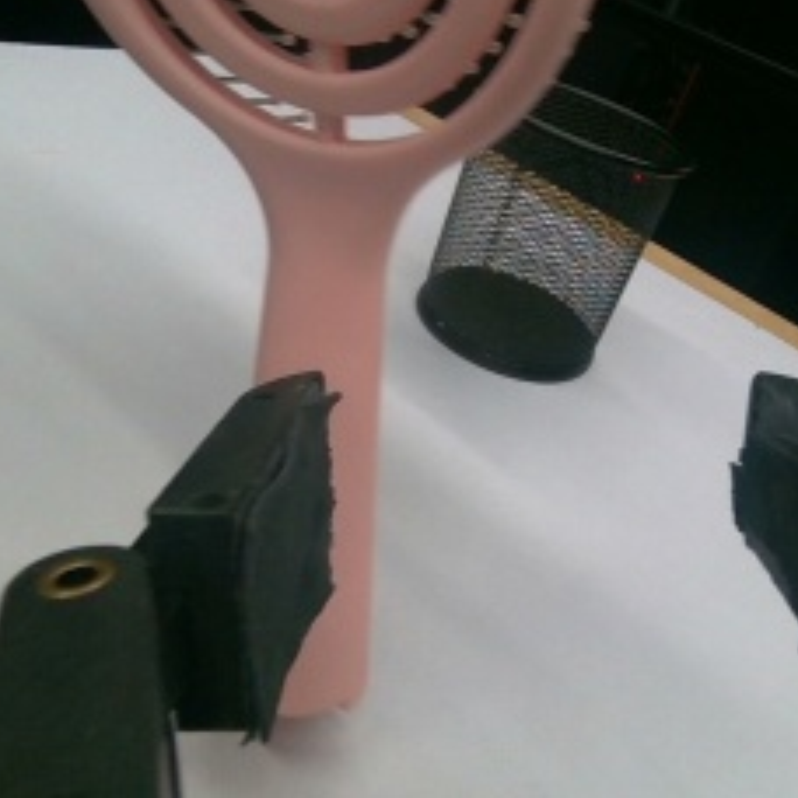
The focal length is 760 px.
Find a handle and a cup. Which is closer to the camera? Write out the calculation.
Handle: at (323, 309), depth ~ 14.5 cm
Cup: at (547, 257), depth ~ 28.6 cm
Depths: 14.5 < 28.6
Closer to the camera: handle
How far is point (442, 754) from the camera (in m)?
0.170
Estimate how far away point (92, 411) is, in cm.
22.0
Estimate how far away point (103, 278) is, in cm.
27.5
